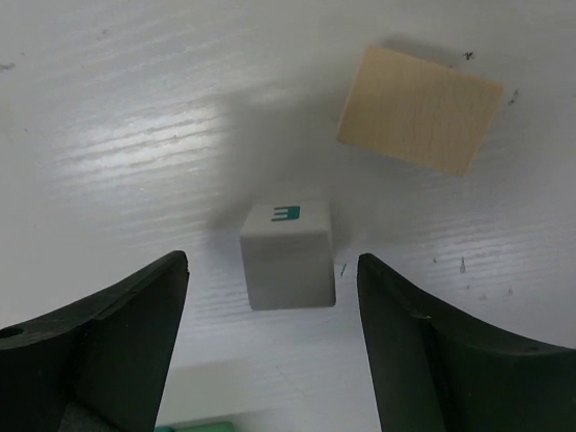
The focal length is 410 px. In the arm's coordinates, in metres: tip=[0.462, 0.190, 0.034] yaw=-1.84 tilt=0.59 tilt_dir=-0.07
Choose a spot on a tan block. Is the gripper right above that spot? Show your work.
Tan block: pixel (420, 112)
Where the gripper would land: (270, 263)
Error right in the picture ≈ 0.047 m
Error up in the picture ≈ 0.055 m
Picture right, in the arm's axes = (cos(yaw), sin(yaw)) = (cos(-1.84), sin(-1.84)) = (-0.266, -0.964)
Picture up, in the arm's axes = (-sin(yaw), cos(yaw)) = (0.964, -0.266)
Move = error right × picture right + error up × picture up = 0.047 × (-0.266, -0.964) + 0.055 × (0.964, -0.266) = (0.041, -0.060) m
Goal = tip + move = (0.462, 0.190) + (0.041, -0.060) = (0.503, 0.130) m
Length of the move = √(0.041² + (-0.060)²) = 0.073 m
Lined up (within 0.02 m)? 0.073 ≥ 0.02, so no
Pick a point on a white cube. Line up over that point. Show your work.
White cube: pixel (284, 237)
Where the gripper would land: (270, 263)
Error right in the picture ≈ 0.007 m
Error up in the picture ≈ 0.015 m
Picture right, in the arm's axes = (cos(yaw), sin(yaw)) = (cos(-1.84), sin(-1.84)) = (-0.266, -0.964)
Picture up, in the arm's axes = (-sin(yaw), cos(yaw)) = (0.964, -0.266)
Move = error right × picture right + error up × picture up = 0.007 × (-0.266, -0.964) + 0.015 × (0.964, -0.266) = (0.013, -0.011) m
Goal = tip + move = (0.462, 0.190) + (0.013, -0.011) = (0.475, 0.179) m
Length of the move = √(0.013² + (-0.011)²) = 0.017 m
Already lined up (within 0.02 m)? 0.017 < 0.02, so yes
